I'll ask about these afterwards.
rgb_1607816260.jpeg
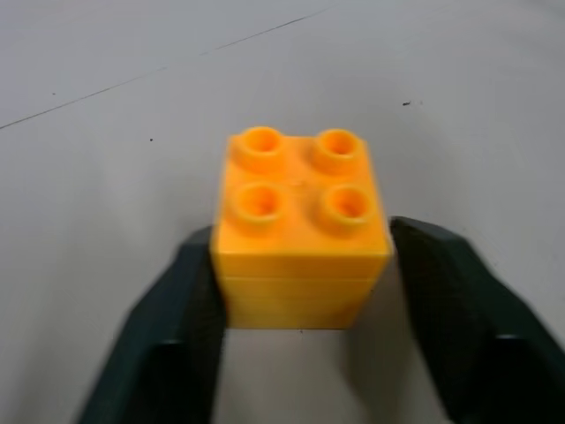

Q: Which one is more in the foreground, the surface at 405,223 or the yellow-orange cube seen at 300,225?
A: yellow-orange cube seen at 300,225
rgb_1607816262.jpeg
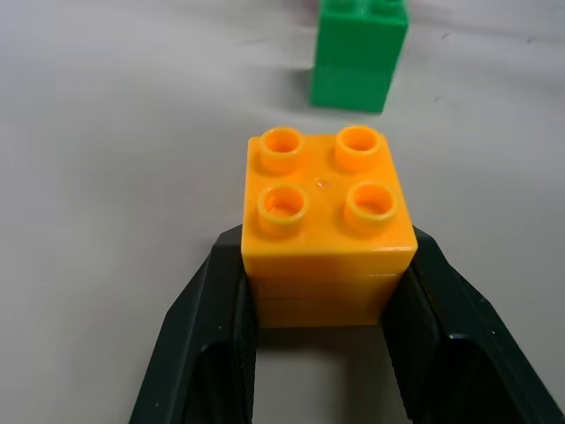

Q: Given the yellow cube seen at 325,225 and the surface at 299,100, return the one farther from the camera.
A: surface at 299,100
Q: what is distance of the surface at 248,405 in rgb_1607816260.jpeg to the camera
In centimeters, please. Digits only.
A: 7.9
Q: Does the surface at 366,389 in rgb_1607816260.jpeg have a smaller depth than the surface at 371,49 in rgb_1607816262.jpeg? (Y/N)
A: Y
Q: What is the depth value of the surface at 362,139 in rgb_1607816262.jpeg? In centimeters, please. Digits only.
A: 8.4
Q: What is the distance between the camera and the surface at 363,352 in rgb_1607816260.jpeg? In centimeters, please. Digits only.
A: 8.5
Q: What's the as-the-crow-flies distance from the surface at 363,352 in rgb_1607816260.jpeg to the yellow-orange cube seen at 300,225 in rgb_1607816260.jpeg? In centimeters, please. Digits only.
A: 3.9
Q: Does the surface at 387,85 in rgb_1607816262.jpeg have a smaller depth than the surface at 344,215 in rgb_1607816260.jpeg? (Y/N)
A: N
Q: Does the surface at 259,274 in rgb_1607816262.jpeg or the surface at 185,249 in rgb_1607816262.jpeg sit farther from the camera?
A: surface at 185,249 in rgb_1607816262.jpeg
